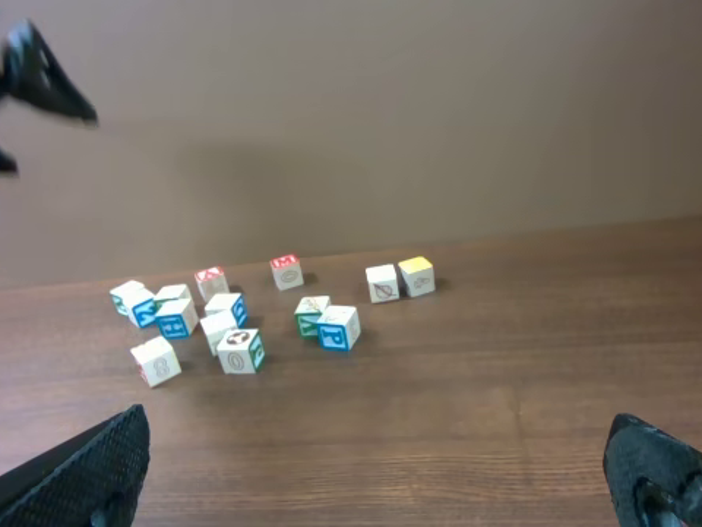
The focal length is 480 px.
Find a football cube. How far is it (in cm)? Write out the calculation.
Position in the image: (240, 350)
Edge pixels: (217, 351), (263, 351)
Apparent span = 263 − 217 = 46 px
Real span ≈ 4.1 cm
Depth = focal length × real span / apparent span = 480 × 4.1 / 46 = 42.8 cm
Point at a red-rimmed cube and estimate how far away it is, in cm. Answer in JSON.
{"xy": [285, 265], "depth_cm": 55.8}
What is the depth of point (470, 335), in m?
0.43
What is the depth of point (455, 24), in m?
0.52
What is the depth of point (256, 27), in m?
0.53
